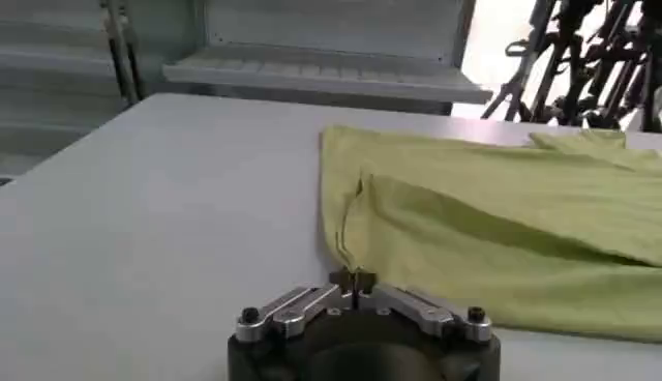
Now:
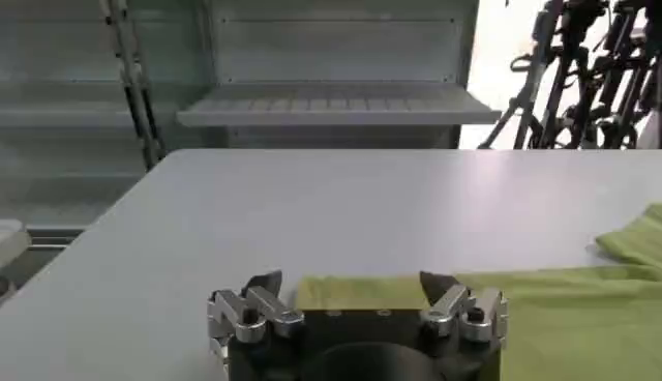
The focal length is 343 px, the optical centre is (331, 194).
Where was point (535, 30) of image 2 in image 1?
[532, 16]
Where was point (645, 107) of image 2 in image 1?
[631, 103]
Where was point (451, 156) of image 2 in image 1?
[439, 121]
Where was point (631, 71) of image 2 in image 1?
[621, 65]
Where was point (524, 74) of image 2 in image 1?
[518, 59]
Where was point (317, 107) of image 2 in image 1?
[308, 73]
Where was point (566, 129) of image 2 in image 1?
[553, 119]
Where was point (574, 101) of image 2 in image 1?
[563, 92]
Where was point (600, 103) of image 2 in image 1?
[588, 94]
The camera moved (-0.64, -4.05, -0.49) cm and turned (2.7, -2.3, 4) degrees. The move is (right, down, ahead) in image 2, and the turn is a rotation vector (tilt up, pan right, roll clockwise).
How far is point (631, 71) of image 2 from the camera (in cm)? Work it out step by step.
Match in image 1: (621, 65)
Lens distortion: small
With the camera's turn undone = (621, 65) rotated by (-2.7, 2.3, -4) degrees = (630, 58)
Parallax in y = 58 - 71 = -13 px
Pixels from centre = 58 - 194 = -136 px
Depth = (focal length * move down - pixels from centre * move ahead) / parallax = (343 * (-4.05) - (-136) * (-0.49)) / (-13) = (-1389.15 - 66.64) / (-13) = -1455.79 / (-13) = 112.0 cm
